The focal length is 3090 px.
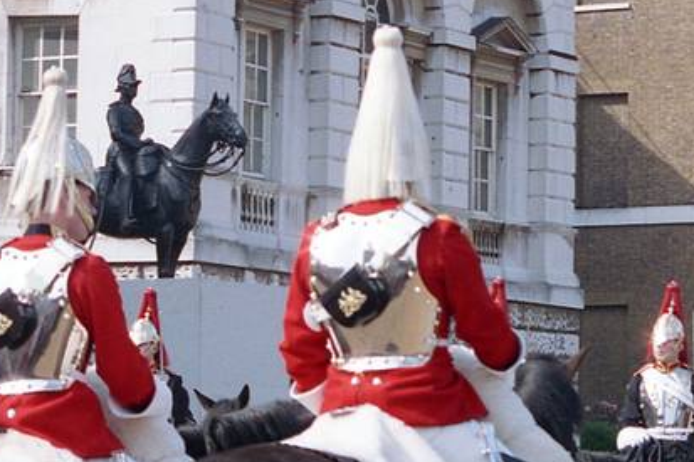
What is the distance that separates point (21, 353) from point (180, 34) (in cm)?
2992

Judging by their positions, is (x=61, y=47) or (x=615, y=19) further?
(x=615, y=19)

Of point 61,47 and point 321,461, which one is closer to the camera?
point 321,461

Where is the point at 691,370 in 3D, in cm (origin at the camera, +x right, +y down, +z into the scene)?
(243, 98, 2170)

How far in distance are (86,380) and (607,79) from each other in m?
46.2

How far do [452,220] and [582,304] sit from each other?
39791 millimetres

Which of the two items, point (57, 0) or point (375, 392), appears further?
point (57, 0)

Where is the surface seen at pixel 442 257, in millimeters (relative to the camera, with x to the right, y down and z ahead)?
(318, 89, 10237)

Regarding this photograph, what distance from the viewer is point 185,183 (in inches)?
1243

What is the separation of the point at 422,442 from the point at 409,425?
103mm

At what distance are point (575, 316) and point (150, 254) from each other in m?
12.0

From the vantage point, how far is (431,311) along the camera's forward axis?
10322 millimetres

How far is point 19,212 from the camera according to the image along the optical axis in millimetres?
11194

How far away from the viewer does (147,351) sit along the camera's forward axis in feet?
74.3

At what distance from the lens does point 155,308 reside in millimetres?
23764

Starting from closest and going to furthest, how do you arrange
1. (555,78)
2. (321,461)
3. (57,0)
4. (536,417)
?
(321,461), (536,417), (57,0), (555,78)

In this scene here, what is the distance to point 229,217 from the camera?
41.7 meters

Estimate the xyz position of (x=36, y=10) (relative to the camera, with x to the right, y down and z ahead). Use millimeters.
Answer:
(-4165, -2950, 41566)

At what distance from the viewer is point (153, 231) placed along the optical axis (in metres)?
31.5

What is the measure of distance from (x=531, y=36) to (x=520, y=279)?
12.8ft

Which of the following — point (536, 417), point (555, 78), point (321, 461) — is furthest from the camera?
point (555, 78)

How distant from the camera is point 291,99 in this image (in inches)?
1717

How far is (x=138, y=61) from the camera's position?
41.0 meters
